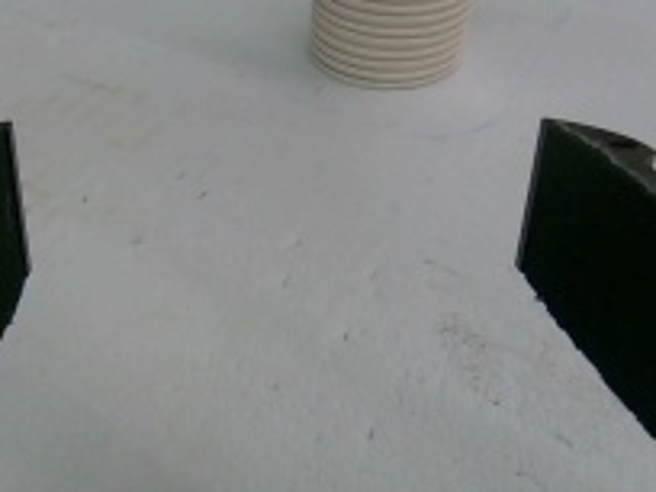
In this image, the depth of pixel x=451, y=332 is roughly 22.0 centimetres.
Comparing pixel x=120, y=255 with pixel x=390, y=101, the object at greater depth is pixel x=390, y=101.
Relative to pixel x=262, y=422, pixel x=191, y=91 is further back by 11.6 centimetres.
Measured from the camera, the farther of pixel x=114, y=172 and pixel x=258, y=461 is pixel x=114, y=172.
